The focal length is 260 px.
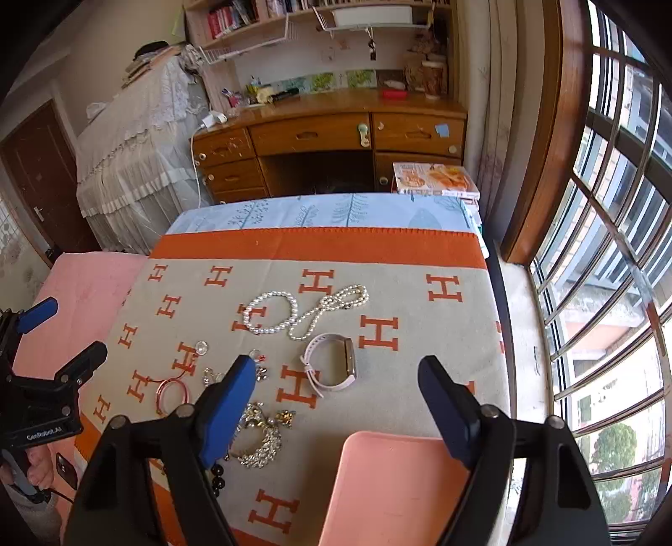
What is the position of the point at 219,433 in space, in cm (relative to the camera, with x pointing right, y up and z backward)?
(-3.9, -4.8, -7.0)

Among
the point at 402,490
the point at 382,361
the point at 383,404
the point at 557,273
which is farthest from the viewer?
the point at 557,273

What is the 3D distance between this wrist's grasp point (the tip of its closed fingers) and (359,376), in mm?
154

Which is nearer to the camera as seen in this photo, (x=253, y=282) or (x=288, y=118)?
(x=253, y=282)

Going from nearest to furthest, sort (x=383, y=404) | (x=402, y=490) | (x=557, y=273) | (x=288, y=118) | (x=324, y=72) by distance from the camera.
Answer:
(x=402, y=490) → (x=383, y=404) → (x=557, y=273) → (x=288, y=118) → (x=324, y=72)

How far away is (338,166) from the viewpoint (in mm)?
1066

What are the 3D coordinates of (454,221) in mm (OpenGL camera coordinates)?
(203, 118, -400)

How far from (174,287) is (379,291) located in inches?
14.01

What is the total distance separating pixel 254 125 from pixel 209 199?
0.563 metres

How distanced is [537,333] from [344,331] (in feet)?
2.185

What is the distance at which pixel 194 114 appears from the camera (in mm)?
946

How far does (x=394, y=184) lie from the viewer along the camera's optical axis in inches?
27.20

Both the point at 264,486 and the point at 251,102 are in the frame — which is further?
the point at 251,102

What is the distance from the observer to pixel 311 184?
1.280 metres

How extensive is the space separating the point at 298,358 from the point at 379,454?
0.472ft

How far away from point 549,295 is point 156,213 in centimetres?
191.4

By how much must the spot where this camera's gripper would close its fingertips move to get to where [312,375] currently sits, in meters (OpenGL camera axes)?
(-0.028, -0.058, -0.144)

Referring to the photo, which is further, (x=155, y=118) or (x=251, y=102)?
(x=251, y=102)

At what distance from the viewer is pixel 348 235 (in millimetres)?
406

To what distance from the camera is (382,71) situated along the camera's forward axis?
37.08 inches

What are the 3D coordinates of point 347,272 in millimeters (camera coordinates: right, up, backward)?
(14, 23, -360)

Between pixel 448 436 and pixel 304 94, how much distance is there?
1497 mm

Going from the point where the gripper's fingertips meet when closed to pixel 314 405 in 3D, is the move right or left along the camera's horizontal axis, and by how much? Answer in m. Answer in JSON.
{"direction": "left", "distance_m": 0.025}

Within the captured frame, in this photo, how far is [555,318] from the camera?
22.22 inches

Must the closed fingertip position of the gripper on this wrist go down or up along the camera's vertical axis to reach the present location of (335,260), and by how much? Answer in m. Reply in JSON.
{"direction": "up", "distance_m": 0.080}

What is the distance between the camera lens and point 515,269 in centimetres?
74.0

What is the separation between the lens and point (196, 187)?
1149 mm
